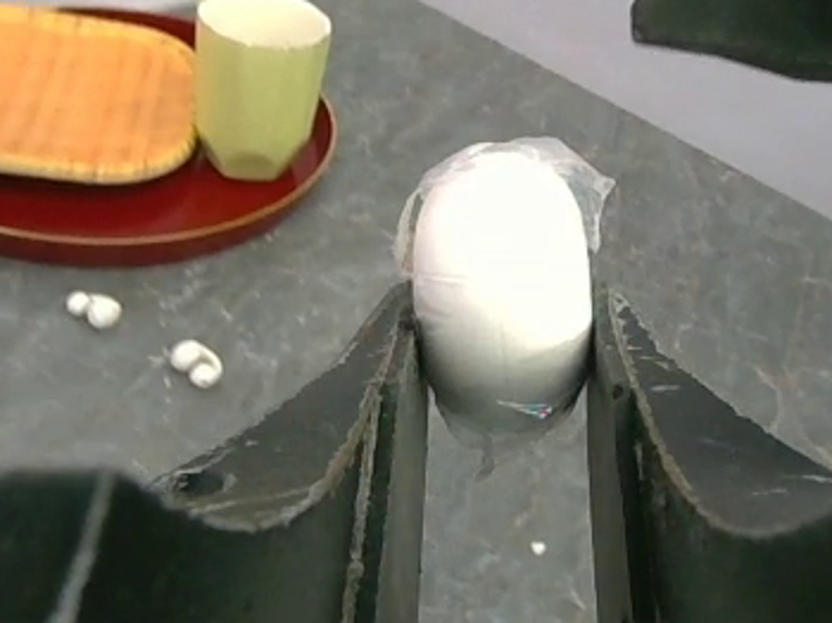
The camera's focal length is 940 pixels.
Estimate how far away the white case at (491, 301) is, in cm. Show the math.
Actual size ≈ 2.4 cm
Edges: (415, 291), (589, 315)
Size in the image = sqrt((589 - 415)^2 + (315 - 291)^2) = 176 px
Depth = focal length * actual size / size in the image = 940 * 2.4 / 176 = 12.8 cm
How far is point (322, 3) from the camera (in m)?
0.914
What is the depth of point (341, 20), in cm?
89.4
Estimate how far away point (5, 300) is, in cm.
50.4
